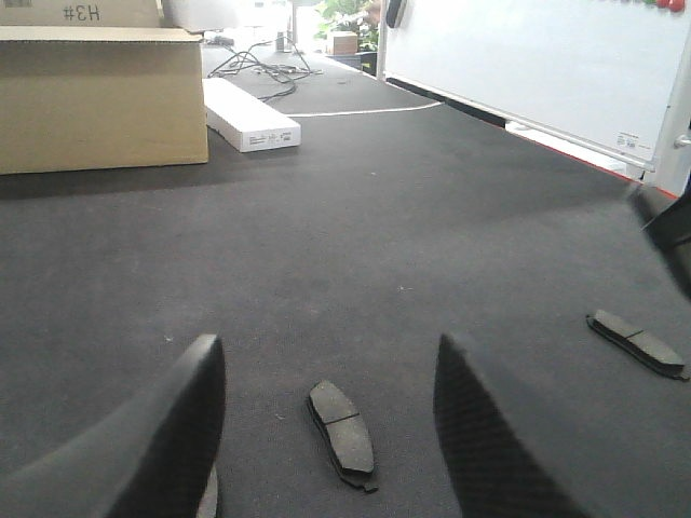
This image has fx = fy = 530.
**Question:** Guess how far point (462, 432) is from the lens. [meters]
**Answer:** 0.103

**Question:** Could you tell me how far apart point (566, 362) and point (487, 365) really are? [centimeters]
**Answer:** 49.1

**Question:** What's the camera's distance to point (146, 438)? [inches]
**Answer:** 3.0

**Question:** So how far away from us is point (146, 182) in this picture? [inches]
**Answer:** 37.0

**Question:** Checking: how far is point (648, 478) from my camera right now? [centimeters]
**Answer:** 6.7

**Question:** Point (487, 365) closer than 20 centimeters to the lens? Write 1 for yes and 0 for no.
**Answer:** 1

